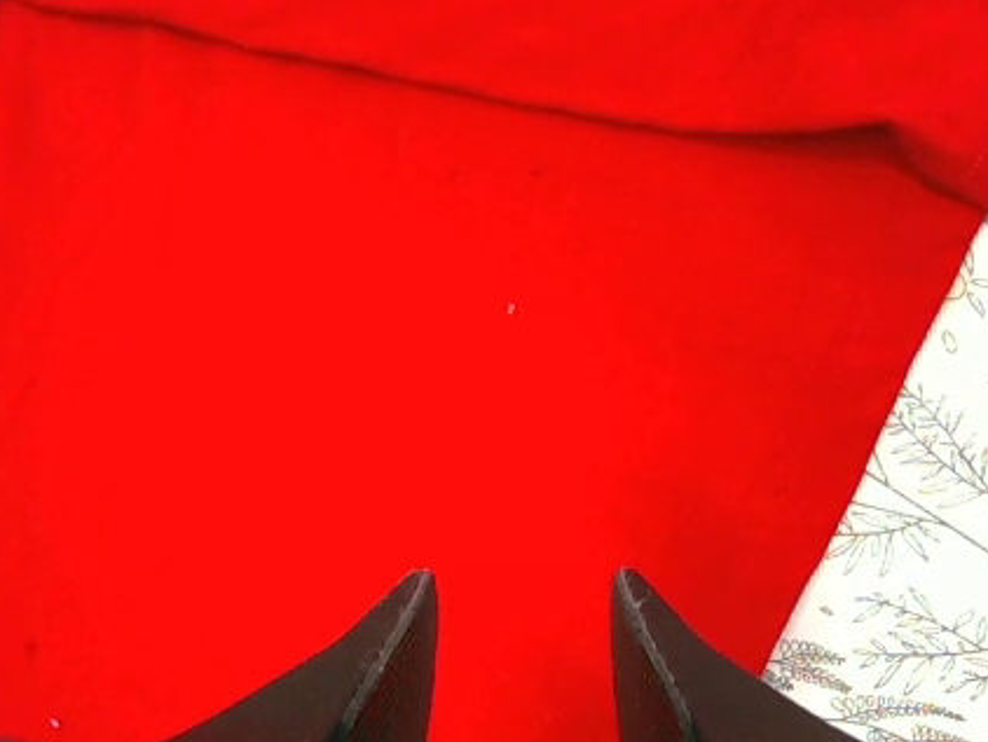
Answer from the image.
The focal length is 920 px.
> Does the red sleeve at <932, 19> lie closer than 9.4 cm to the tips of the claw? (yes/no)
no
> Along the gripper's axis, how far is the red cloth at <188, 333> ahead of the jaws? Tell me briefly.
14.2 cm forward.
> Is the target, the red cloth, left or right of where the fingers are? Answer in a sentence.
I'm going with left.
